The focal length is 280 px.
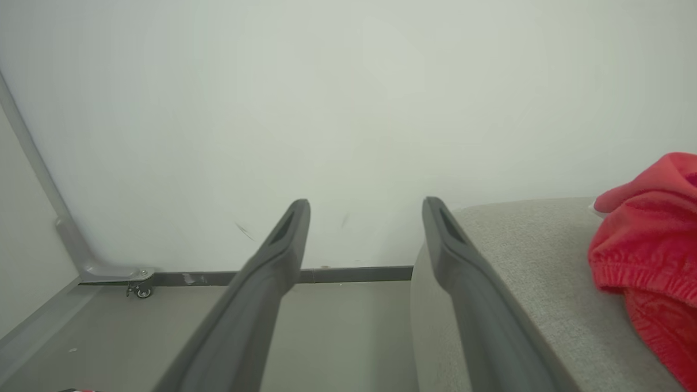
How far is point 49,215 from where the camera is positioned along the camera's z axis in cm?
72.9

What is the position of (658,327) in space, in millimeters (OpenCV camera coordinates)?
(212, 89, 174)

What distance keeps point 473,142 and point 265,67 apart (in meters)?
0.459

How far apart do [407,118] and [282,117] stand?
10.53 inches

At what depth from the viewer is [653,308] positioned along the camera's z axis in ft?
0.578

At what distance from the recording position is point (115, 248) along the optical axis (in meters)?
0.809

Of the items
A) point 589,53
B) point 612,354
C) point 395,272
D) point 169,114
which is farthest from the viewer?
point 395,272

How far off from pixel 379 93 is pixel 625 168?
567 mm

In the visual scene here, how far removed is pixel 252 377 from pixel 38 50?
0.930 m

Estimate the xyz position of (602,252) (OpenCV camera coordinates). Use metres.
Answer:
(0.195, 0.043, 0.207)

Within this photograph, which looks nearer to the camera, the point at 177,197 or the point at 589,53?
the point at 589,53

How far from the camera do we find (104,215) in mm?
767

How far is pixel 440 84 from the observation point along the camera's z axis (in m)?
0.576

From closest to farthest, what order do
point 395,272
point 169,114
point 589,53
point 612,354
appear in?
point 612,354
point 589,53
point 169,114
point 395,272

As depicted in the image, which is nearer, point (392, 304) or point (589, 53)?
point (589, 53)

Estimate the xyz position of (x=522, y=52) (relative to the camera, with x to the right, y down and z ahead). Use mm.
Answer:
(321, -265, 536)

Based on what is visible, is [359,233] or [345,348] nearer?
[345,348]

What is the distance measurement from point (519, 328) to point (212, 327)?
0.069 metres

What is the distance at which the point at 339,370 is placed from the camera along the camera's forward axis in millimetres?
578

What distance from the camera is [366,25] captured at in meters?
0.547

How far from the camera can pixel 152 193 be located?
73.3 centimetres

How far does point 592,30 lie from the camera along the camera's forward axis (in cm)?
50.8

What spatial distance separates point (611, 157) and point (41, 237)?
1.378m
